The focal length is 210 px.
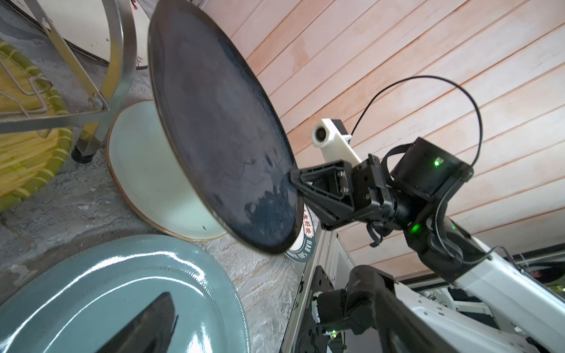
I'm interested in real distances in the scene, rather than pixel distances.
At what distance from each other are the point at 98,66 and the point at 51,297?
10.29 inches

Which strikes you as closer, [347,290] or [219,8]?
[347,290]

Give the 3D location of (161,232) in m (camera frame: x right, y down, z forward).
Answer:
(-0.143, 0.061, 0.234)

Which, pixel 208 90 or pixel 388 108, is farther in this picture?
pixel 388 108

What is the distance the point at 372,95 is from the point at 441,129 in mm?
186

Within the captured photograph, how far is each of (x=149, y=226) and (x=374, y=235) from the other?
0.281 metres

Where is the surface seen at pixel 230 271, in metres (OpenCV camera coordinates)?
(-0.074, 0.128, 0.290)

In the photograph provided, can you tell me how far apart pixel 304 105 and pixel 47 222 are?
57.8 cm

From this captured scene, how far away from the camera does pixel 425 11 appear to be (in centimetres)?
49.3

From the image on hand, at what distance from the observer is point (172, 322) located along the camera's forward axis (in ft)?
0.288

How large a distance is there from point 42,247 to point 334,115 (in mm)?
606

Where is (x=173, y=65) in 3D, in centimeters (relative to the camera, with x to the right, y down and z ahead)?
(-6.5, -6.1, 12.1)

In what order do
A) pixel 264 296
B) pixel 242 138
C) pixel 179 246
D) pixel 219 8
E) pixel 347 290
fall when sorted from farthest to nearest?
pixel 219 8 → pixel 347 290 → pixel 264 296 → pixel 179 246 → pixel 242 138

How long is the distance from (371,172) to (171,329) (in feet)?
0.727

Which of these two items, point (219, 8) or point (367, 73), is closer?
point (367, 73)

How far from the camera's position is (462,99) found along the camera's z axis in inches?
20.42

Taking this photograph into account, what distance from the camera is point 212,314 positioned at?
0.754 ft

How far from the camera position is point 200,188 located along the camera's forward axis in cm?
10.5

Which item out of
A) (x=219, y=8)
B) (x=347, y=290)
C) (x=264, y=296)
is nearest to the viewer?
(x=264, y=296)

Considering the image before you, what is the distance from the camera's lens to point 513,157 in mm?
519

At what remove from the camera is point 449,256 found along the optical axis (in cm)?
25.9

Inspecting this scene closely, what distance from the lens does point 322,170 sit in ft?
0.820

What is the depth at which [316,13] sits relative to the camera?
0.550 metres
